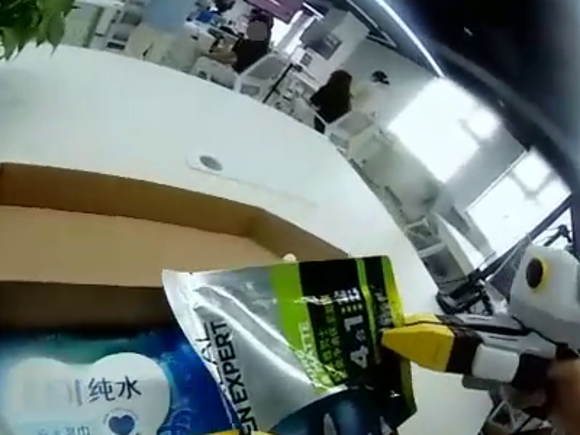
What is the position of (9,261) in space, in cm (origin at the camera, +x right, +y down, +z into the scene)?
(-15.1, 1.3, 11.4)

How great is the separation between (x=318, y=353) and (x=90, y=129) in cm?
44.1

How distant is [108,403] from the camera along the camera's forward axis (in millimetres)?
126

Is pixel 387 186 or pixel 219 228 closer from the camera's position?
pixel 219 228

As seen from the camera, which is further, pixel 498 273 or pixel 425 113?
pixel 425 113

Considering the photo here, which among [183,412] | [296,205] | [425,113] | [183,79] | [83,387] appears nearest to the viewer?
[83,387]

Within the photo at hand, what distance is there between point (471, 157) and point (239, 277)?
4.778m

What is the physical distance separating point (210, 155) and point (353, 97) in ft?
10.281

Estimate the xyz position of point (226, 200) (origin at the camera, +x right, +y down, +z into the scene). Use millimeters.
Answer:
(-70, -20, 339)

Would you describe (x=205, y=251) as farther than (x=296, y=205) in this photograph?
No

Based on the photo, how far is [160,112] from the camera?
54.7 centimetres

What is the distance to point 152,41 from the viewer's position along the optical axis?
214.0cm

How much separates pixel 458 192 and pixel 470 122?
117.6 centimetres

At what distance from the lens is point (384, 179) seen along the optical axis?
15.058 feet

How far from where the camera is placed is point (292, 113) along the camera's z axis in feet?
9.889

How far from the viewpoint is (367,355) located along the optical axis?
170 mm

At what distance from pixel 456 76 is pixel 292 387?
557.9 centimetres

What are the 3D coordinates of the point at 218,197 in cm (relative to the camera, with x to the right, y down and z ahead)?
(-7.8, -2.3, 33.1)

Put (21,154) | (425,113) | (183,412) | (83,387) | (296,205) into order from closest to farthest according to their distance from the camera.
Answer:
(83,387) < (183,412) < (21,154) < (296,205) < (425,113)

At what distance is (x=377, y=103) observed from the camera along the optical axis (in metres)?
3.372

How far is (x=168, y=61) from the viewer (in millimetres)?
2416

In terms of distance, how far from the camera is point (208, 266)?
236 millimetres

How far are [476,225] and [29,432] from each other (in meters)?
4.549
